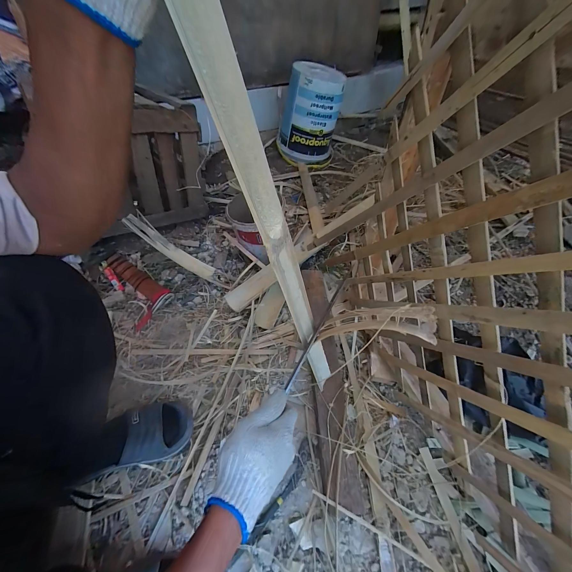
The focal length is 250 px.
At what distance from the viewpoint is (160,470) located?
0.47 metres

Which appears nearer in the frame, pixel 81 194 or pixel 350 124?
pixel 81 194

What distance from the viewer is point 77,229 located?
26.2cm

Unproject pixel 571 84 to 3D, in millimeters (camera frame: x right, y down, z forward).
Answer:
(213, -151, 186)

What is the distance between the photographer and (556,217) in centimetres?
21.6

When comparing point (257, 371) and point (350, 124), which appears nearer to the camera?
point (257, 371)

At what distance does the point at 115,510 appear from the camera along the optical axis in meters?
0.43

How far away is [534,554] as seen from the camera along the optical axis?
1.083ft

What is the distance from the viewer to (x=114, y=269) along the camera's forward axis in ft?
2.59

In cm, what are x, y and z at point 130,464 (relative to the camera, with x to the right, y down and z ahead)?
(-28.7, 32.9, 45.9)

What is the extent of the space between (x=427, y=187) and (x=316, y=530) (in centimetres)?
55.6

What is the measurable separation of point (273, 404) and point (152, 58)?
4.371 feet

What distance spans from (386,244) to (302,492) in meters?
0.47

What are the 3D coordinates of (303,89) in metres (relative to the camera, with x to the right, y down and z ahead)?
(0.073, -0.839, 1.066)

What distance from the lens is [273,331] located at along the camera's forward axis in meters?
0.66

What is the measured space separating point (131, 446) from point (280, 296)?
17.45 inches

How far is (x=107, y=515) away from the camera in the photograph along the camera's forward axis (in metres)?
0.43

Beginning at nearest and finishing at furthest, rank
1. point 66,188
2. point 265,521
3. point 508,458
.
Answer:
point 66,188 < point 508,458 < point 265,521

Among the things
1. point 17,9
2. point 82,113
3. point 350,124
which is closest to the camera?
point 82,113

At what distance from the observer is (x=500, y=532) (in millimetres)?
349

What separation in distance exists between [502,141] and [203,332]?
615 mm

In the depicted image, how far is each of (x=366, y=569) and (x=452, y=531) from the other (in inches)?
6.20

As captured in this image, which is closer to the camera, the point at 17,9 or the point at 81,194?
the point at 81,194
